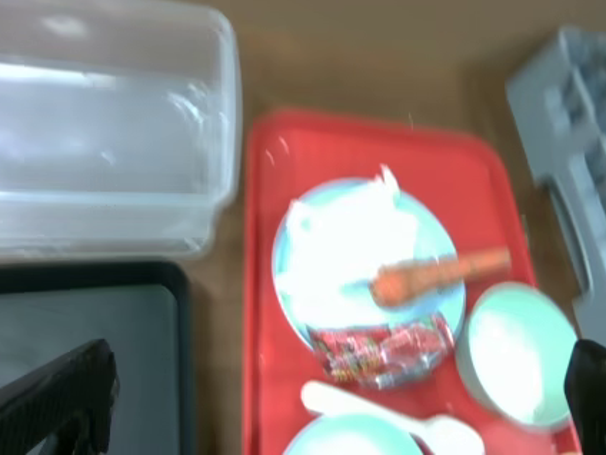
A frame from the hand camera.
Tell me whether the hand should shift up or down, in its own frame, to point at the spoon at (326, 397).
Down
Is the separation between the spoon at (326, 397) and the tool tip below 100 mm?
Nope
